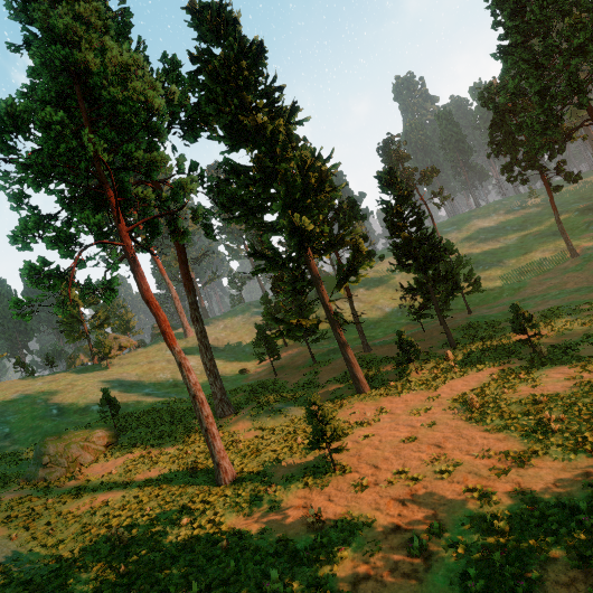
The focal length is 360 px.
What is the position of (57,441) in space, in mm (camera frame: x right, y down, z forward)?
(-16687, 10097, 24170)

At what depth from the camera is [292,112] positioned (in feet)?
85.3

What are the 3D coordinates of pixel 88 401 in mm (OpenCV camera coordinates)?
(-22488, 11303, 37622)

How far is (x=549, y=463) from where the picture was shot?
13042mm

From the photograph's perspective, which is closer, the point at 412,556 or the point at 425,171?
the point at 412,556

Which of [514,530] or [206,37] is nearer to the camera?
[514,530]

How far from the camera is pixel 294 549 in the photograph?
11.7 meters

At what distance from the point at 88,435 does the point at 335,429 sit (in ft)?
64.2

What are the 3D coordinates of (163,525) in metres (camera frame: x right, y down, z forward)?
(-5.65, 9.70, 14.94)

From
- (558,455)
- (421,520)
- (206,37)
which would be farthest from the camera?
(206,37)

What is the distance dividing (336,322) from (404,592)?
18644 mm

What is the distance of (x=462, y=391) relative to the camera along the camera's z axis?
73.7 feet

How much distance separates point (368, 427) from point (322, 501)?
7100mm

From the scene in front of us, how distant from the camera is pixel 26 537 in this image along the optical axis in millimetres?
15421

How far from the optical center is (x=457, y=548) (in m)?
10.4

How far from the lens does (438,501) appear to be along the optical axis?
12.7 meters

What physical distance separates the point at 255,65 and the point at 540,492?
31.2m

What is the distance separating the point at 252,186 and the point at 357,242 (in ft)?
30.6

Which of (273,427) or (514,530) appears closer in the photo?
(514,530)

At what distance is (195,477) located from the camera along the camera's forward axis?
18.9 metres

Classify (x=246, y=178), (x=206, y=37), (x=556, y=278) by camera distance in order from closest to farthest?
(x=246, y=178) < (x=206, y=37) < (x=556, y=278)

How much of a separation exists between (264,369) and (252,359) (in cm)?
826

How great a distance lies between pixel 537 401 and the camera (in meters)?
17.7
